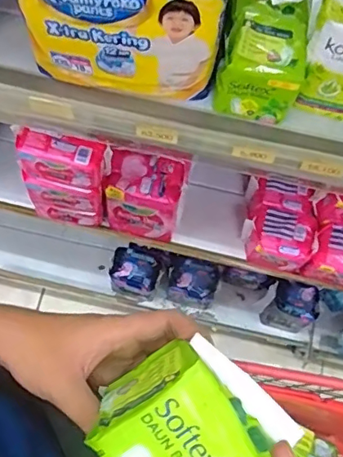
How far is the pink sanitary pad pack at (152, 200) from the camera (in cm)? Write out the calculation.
Endpoints: (152, 152), (134, 235)
True size ~ 14.9 cm
Apparent size = sqrt((152 - 134)**2 + (235 - 152)**2) = 85 px
Focal length ~ 510 px
Depth = focal length * true size / apparent size = 510 * 14.9 / 85 = 89.4 cm
